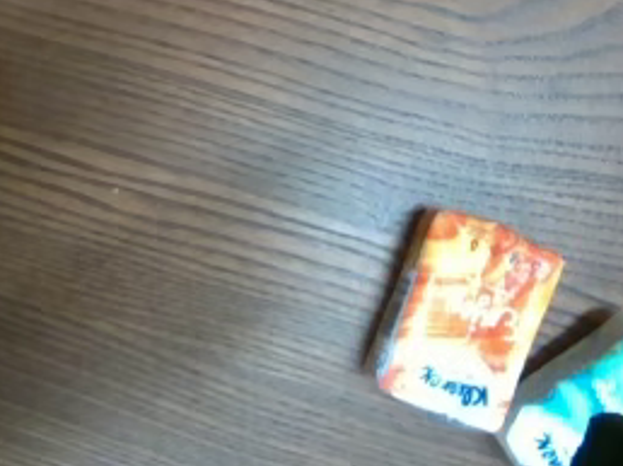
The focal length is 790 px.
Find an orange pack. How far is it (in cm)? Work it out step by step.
Location: (476, 276)
Edges: (428, 408), (499, 226)
Apparent span = sqrt((499 - 428)**2 + (408 - 226)**2) = 195 px
Physical span ~ 7.6 cm
Depth = focal length * physical span / apparent span = 790 * 7.6 / 195 = 30.8 cm
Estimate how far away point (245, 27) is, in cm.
33.5
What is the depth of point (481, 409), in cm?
30.4
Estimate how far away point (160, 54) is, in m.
0.336
